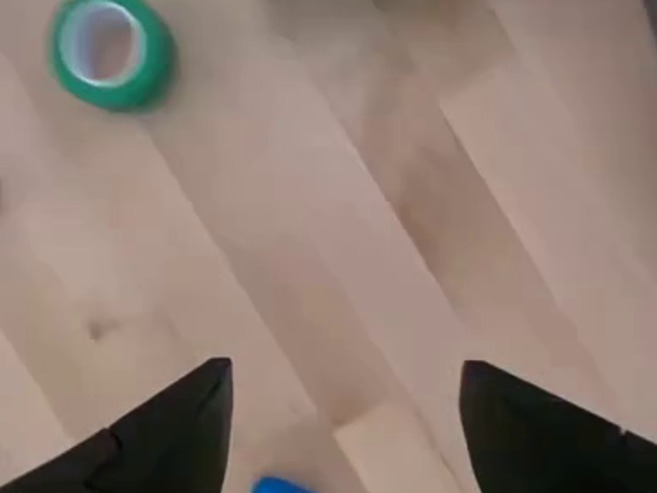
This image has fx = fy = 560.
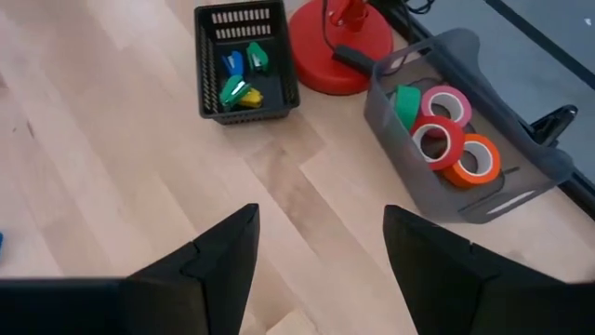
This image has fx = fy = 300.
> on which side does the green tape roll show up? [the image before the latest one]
left
